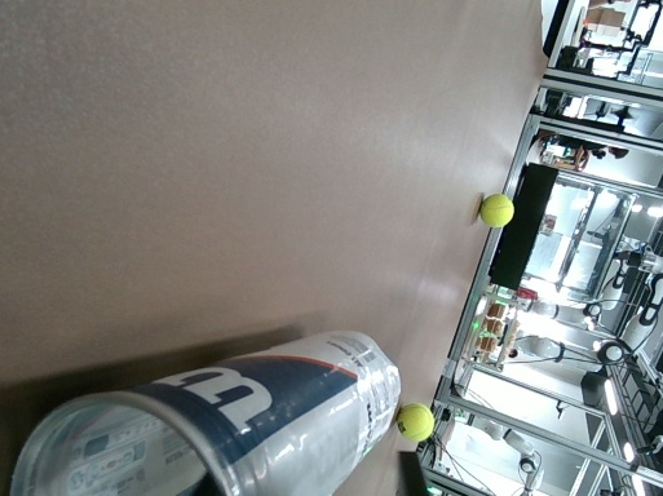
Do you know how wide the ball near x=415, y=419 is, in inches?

2.5 inches.

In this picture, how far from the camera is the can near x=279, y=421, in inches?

6.4 inches.

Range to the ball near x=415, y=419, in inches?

35.1 inches.

